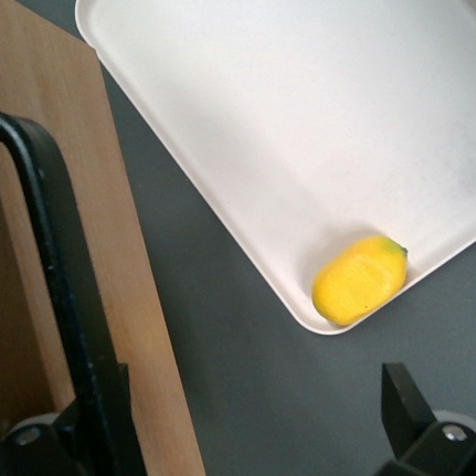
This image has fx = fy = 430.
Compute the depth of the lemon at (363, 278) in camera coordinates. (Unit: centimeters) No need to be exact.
32 cm.
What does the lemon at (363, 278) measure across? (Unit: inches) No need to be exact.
2 in.
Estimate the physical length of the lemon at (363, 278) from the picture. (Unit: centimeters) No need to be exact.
8 cm.
